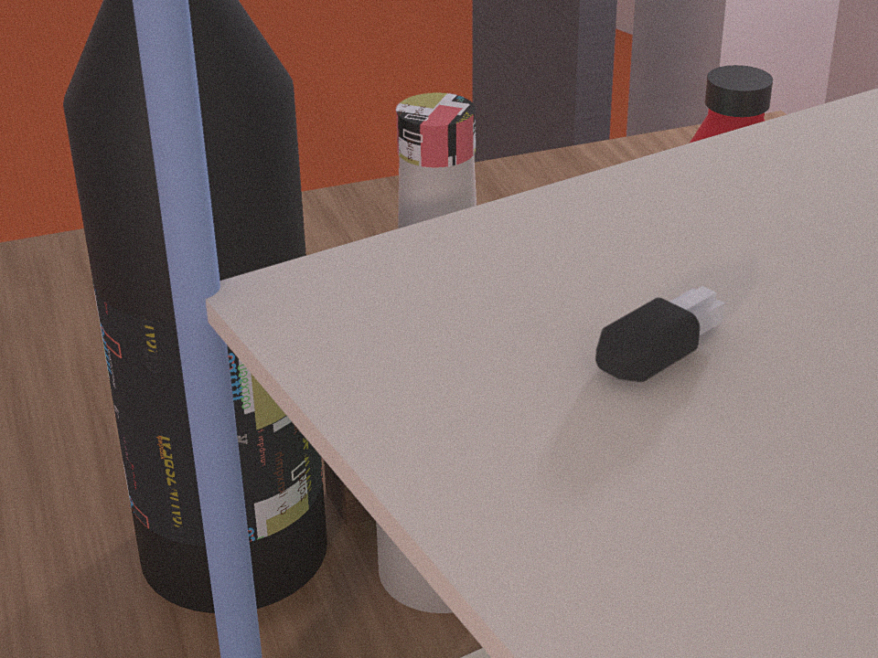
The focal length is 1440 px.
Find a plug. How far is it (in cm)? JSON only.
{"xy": [657, 334], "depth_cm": 40.3}
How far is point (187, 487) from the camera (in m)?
0.607
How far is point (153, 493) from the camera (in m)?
0.618
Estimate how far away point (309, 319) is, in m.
0.436
